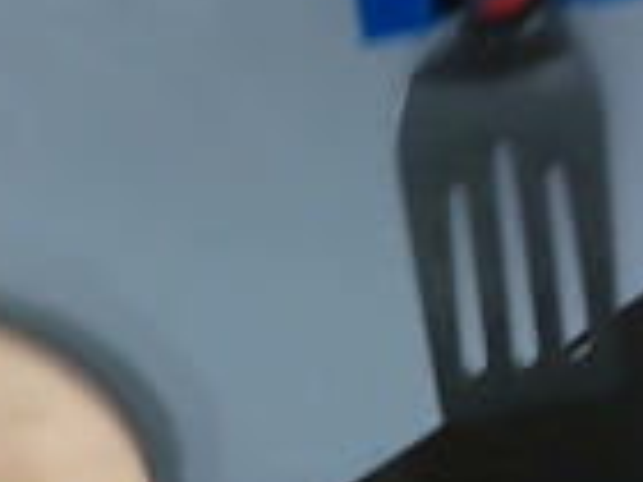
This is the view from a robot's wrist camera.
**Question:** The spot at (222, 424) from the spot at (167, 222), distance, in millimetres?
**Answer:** 54 millimetres

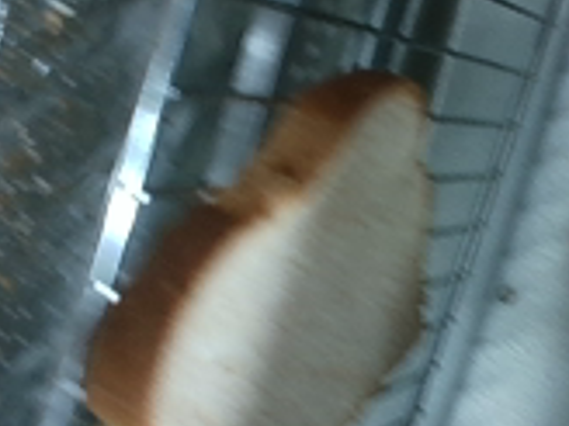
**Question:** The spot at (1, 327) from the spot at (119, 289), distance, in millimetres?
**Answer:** 100 millimetres

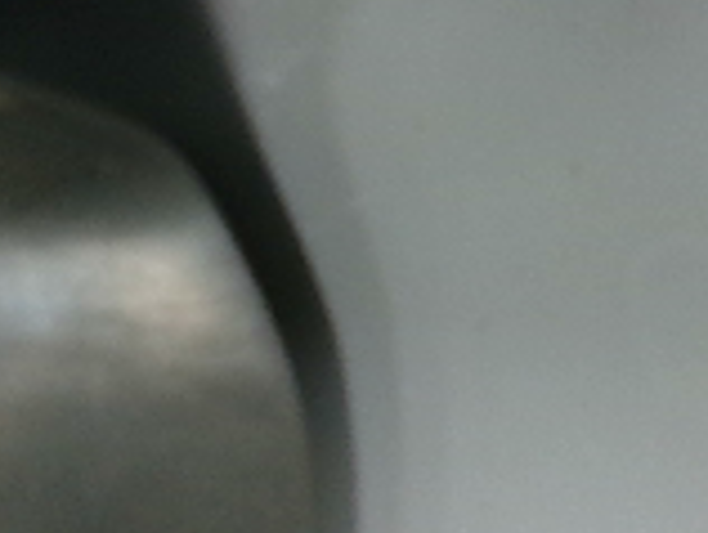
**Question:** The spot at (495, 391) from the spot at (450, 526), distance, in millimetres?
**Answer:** 9 millimetres

